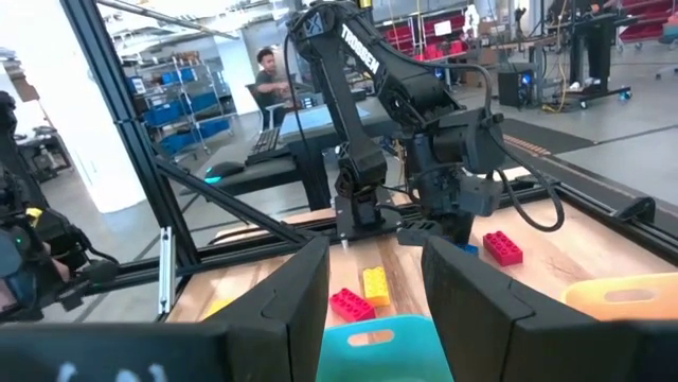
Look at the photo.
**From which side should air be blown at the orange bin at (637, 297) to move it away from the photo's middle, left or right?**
left

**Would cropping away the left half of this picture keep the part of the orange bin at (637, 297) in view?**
yes

